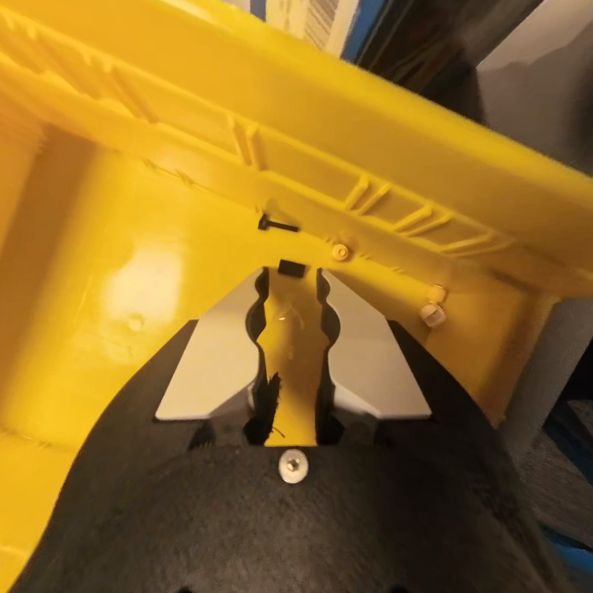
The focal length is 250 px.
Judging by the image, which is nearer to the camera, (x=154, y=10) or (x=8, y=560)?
(x=154, y=10)

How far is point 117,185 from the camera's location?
0.148m

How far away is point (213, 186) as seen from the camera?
14.2 centimetres

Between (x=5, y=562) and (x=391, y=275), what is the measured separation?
0.746ft

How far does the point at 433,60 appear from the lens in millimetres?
104

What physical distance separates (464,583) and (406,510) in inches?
0.40

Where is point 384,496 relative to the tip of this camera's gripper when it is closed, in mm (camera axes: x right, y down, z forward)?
(16, 52, -106)

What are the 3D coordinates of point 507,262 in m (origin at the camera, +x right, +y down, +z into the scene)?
(0.082, -0.013, 0.097)

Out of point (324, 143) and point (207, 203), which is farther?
point (207, 203)

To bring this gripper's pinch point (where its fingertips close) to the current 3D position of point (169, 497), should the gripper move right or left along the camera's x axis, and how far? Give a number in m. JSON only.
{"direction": "left", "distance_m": 0.024}

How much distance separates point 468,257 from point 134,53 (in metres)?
0.133

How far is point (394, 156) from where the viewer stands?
6.8 cm

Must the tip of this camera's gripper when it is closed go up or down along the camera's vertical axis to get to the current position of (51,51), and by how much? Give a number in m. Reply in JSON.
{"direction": "up", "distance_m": 0.065}

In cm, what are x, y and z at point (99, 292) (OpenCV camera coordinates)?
(-11.9, -0.2, 15.0)

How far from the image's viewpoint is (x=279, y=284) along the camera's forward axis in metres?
0.155

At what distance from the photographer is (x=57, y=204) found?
5.77 inches

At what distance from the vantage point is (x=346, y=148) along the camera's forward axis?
0.072 meters

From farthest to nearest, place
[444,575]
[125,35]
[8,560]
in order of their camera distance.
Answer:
[8,560], [125,35], [444,575]

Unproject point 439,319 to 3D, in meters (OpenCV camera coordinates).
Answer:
(0.085, 0.014, 0.148)

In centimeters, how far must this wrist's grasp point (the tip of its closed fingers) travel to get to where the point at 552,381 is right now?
19.0

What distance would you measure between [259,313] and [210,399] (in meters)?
0.043

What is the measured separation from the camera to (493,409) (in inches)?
4.59

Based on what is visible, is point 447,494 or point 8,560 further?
point 8,560

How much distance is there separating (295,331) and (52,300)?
148mm

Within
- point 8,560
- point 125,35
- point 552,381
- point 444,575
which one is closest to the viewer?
point 444,575

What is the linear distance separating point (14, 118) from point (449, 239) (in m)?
0.222

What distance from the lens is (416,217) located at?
88 mm
